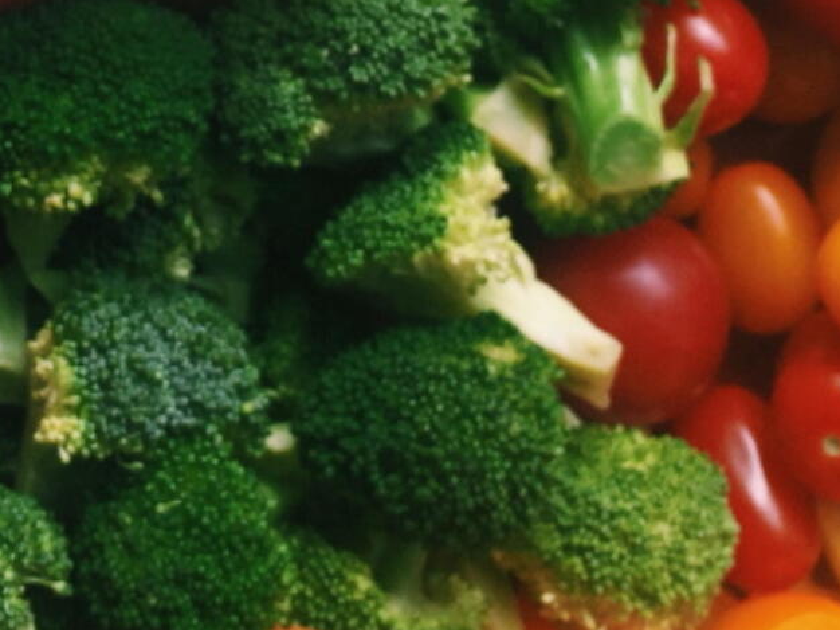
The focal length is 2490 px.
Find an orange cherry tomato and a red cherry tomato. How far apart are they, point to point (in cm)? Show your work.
Orange cherry tomato: pixel (762, 243), depth: about 41.7 cm
Red cherry tomato: pixel (647, 312), depth: about 40.4 cm
Offset in the image plane: about 2.4 cm
Depth offset = 41.7 - 40.4 = 1.3 cm
Distance = sqrt(offset in the image plane^2 + depth offset^2) = sqrt(2.4^2 + 1.3^2) = 2.7 cm
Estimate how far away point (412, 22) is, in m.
0.382
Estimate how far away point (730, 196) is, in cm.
42.1
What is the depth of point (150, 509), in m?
0.373
